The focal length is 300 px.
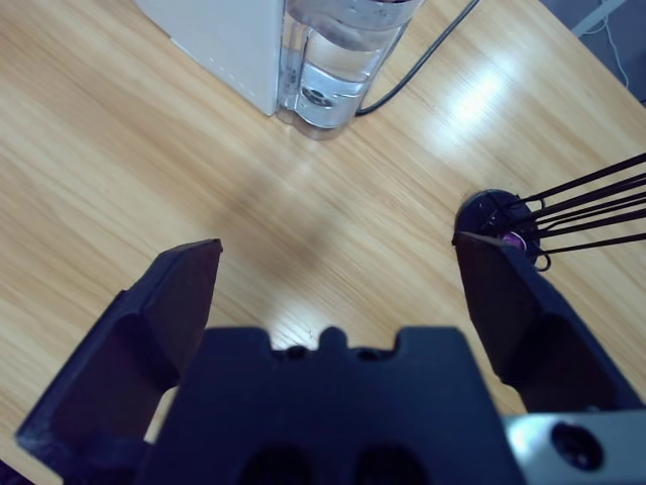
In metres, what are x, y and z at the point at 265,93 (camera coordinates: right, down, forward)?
(-0.061, -0.151, 0.277)

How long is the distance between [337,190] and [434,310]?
0.168 meters

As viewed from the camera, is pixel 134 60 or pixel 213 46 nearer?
pixel 213 46

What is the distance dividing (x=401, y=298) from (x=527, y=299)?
249 millimetres

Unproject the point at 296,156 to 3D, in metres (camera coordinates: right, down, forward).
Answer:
(-0.037, -0.106, 0.315)

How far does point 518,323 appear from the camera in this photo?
0.079 metres

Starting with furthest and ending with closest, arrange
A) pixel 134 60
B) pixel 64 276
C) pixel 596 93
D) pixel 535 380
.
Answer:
pixel 596 93 > pixel 134 60 > pixel 64 276 > pixel 535 380

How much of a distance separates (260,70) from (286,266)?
0.568 ft

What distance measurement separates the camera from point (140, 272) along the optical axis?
26.8 centimetres

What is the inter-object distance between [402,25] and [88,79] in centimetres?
29.0

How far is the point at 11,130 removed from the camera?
0.256 m

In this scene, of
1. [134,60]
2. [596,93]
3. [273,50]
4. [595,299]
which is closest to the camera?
[273,50]

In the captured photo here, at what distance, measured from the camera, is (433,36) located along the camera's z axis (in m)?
0.373

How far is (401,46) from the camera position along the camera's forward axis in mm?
361

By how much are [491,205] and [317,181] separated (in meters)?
0.205

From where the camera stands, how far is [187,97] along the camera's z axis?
0.974ft

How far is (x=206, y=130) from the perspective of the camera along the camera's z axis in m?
0.297

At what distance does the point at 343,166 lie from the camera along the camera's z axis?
32.6 centimetres

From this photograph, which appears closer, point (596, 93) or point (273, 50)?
point (273, 50)

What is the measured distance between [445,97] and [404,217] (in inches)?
6.53

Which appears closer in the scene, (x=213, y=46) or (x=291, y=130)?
(x=213, y=46)

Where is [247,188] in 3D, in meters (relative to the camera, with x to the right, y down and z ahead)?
(-0.084, -0.068, 0.299)

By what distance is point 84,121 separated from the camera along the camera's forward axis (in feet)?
0.892
